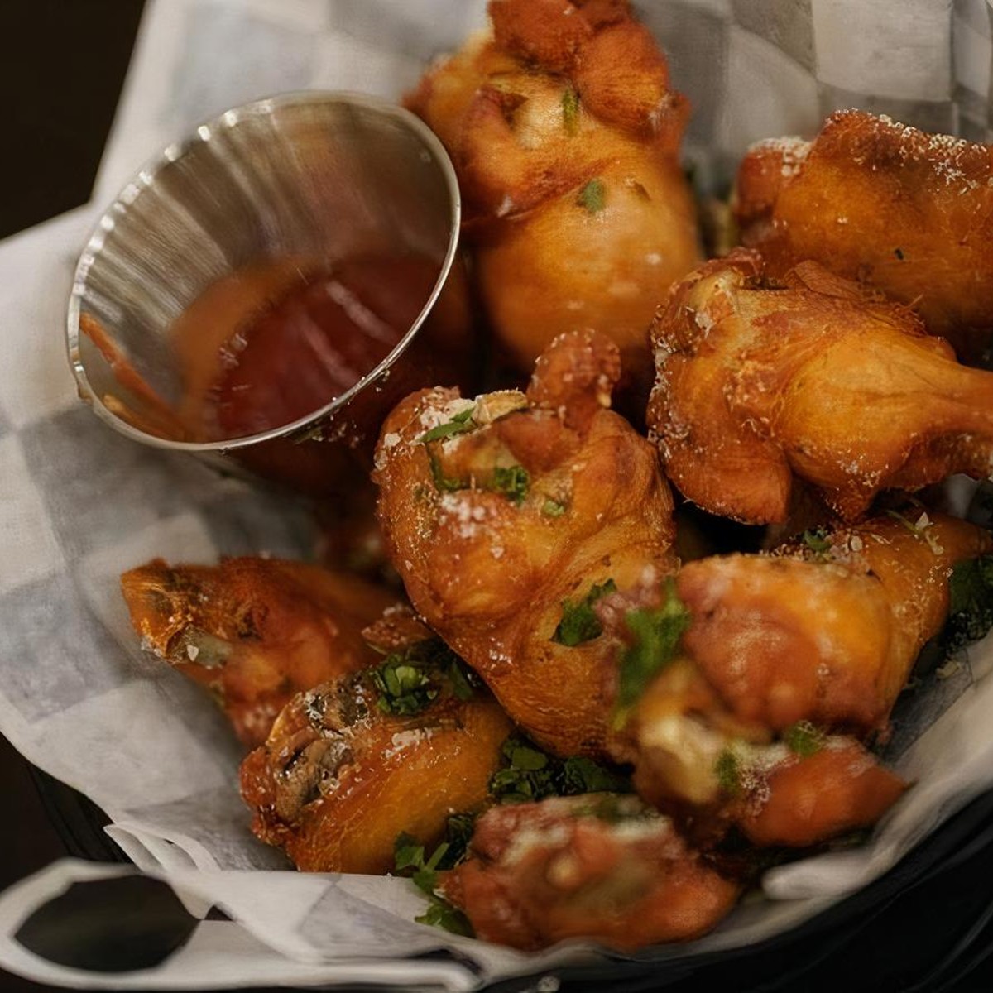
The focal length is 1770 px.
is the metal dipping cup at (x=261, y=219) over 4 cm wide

Yes

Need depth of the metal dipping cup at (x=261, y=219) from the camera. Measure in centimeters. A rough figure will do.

Its depth is about 29 cm.

